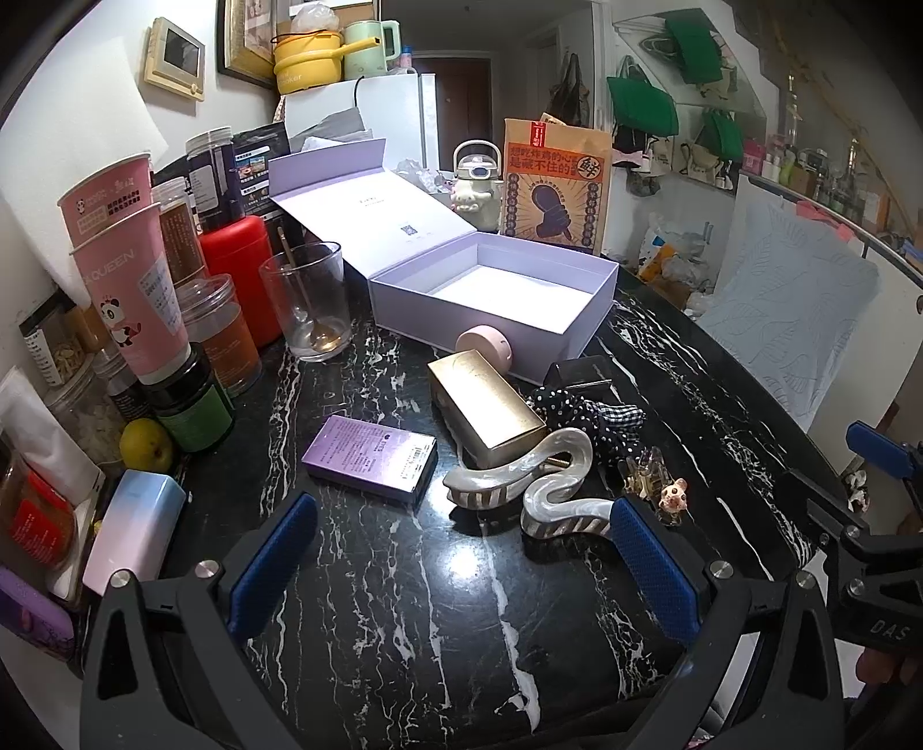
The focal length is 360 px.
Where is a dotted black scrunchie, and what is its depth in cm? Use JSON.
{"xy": [583, 417], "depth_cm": 22.4}
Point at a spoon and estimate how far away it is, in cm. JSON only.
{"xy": [327, 340], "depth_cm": 33.8}
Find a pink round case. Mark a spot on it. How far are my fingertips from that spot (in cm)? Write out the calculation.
Where the fingertips would meet: at (459, 483), depth ≈ 13.1 cm
Pink round case: at (484, 345), depth ≈ 29.1 cm
Ahead = object depth − fingertip depth = 29.1 − 13.1 = 16.0 cm
Right of the fingertips ≈ 2.0 cm
Down from the fingertips ≈ -7.2 cm
Total distance = √(ahead² + right² + down²) = √(16.0² + 2.0² + (-7.2)²) = 17.7 cm
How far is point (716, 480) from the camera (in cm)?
22.1
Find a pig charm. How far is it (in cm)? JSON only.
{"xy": [676, 497], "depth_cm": 18.1}
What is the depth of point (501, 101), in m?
2.742
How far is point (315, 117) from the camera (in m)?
0.800
